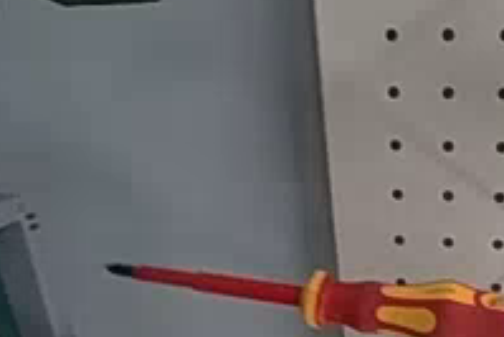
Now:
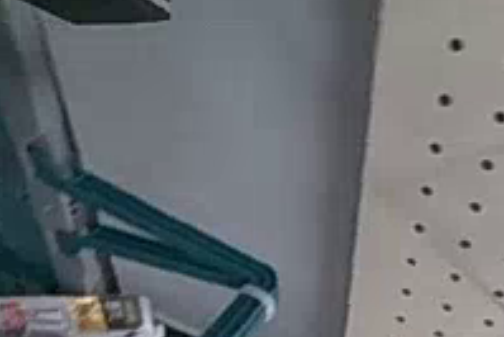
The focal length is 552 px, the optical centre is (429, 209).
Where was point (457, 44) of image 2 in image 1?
[400, 239]
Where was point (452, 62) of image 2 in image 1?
[400, 253]
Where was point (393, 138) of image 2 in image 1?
hidden
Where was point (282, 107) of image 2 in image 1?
[262, 320]
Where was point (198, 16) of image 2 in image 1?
[178, 263]
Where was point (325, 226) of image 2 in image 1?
out of view
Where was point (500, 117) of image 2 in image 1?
hidden
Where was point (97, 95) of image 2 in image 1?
out of view
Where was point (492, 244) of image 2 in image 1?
out of view
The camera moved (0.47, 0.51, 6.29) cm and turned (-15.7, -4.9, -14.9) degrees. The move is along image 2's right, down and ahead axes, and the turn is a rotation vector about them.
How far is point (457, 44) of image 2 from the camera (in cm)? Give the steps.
Same point in image 1: (400, 239)
Lens distortion: small
Corrected for the turn = (400, 239) rotated by (15.7, 4.9, 14.9) degrees = (460, 85)
Parallax in y = 85 - 44 = 41 px
Pixels from centre = 85 - 209 = -124 px
Depth = (focal length × move down - pixels from centre × move ahead) / parallax = (552 × 0.51 - (-124) × 6.29) / 41 = (281.52 - (-779.96)) / 41 = 1061.48 / 41 = 25.9 cm
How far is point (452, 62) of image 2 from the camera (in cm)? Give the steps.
Same point in image 1: (400, 253)
Lens distortion: small
Corrected for the turn = (400, 253) rotated by (15.7, 4.9, 14.9) degrees = (456, 99)
Parallax in y = 99 - 62 = 37 px
Pixels from centre = 99 - 209 = -110 px
Depth = (focal length × move down - pixels from centre × move ahead) / parallax = (552 × 0.51 - (-110) × 6.29) / 37 = (281.52 - (-691.9)) / 37 = 973.42 / 37 = 26.3 cm
